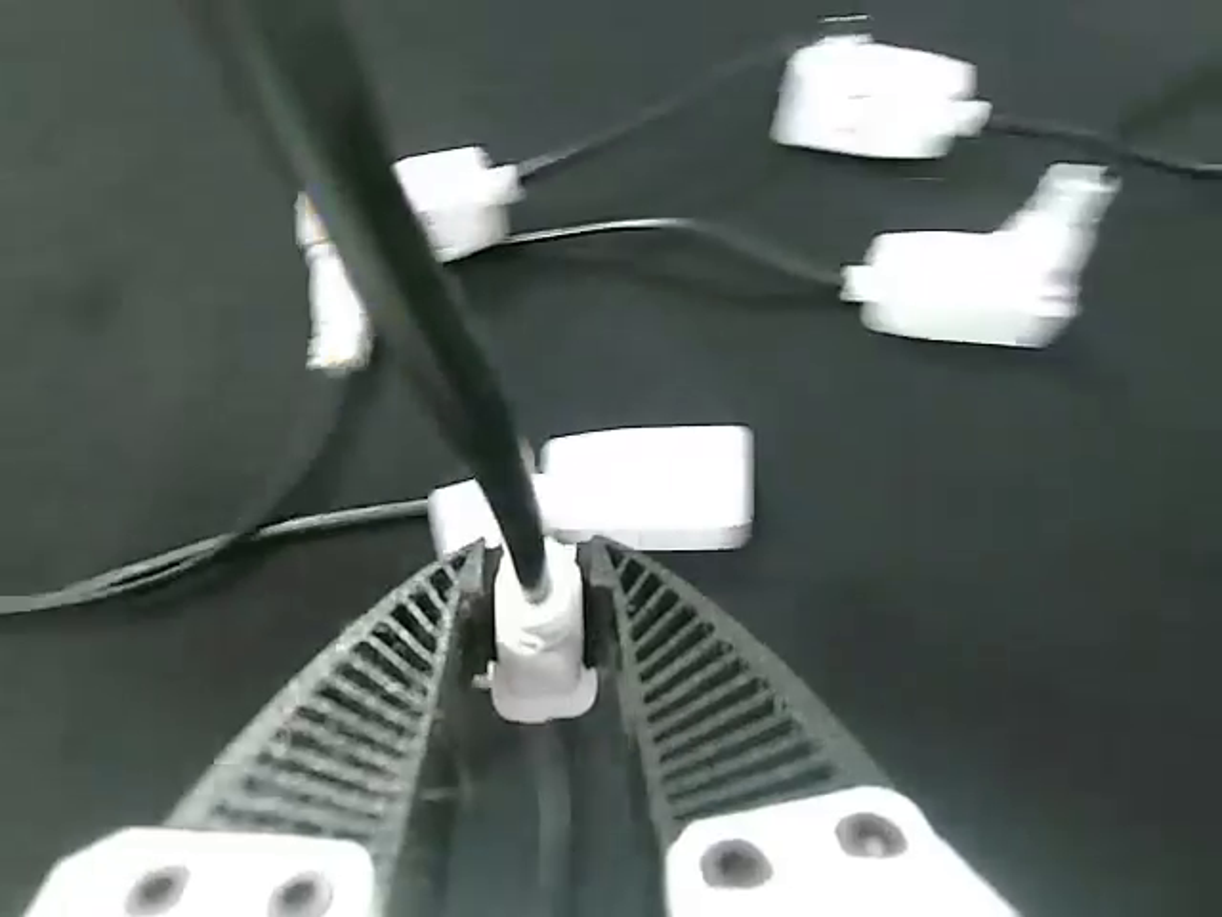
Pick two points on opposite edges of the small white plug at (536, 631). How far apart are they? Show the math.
Real size ≈ 1.2 cm
Endpoints: (496, 638), (583, 625)
Size in pixels = √((583 − 496)² + (638 − 625)²) = 88 px
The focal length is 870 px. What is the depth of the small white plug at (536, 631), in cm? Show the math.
Depth = focal length × real size ÷ size in pixels = 870 × 1.2 ÷ 88 = 11.9 cm
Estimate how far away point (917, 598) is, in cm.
23.3
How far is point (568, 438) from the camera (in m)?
0.234
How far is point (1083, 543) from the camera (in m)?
0.240
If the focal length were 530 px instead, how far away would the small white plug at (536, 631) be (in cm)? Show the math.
Depth = focal length × real size ÷ size in pixels = 530 × 1.2 ÷ 88 = 7.2 cm
